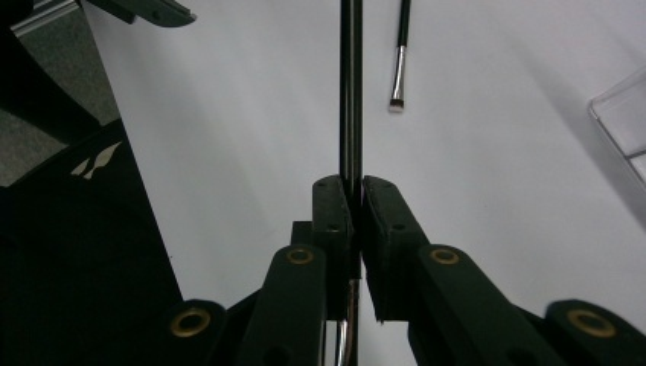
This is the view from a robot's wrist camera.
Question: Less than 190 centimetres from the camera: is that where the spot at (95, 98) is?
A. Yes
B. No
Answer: A. Yes

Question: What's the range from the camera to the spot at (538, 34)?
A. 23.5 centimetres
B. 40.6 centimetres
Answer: A. 23.5 centimetres

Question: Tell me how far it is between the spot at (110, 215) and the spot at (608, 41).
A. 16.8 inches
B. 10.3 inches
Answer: A. 16.8 inches

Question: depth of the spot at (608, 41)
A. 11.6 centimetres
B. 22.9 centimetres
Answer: B. 22.9 centimetres

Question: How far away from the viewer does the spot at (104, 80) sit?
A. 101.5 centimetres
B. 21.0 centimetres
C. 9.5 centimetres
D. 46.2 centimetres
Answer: A. 101.5 centimetres

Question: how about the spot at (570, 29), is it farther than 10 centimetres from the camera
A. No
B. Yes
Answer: B. Yes

